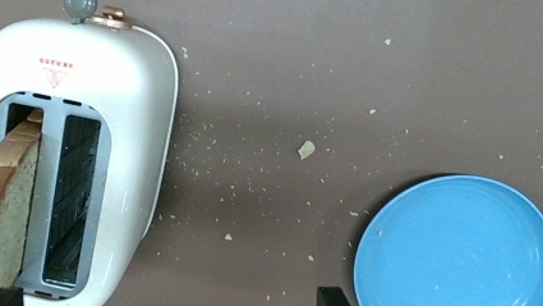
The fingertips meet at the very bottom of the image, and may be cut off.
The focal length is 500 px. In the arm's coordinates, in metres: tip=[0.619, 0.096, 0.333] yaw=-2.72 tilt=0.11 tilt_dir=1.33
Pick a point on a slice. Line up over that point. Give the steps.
Slice: pixel (1, 208)
Spot straight below the gripper: (216, 113)
Gap right in the picture ≈ -0.118 m
Gap up in the picture ≈ -0.015 m
Picture right, in the arm's axes = (cos(yaw), sin(yaw)) = (cos(-2.72), sin(-2.72)) = (-0.912, -0.409)
Picture up, in the arm's axes = (-sin(yaw), cos(yaw)) = (0.409, -0.912)
Move = gap right × picture right + gap up × picture up = -0.118 × (-0.912, -0.409) + (-0.015) × (0.409, -0.912) = (0.101, 0.062) m
Goal = tip + move = (0.619, 0.096) + (0.101, 0.062) = (0.720, 0.158) m
Length of the move = √(0.101² + 0.062²) = 0.119 m
Lined up before moving (within 0.02 m)? 0.119 ≥ 0.02, so no
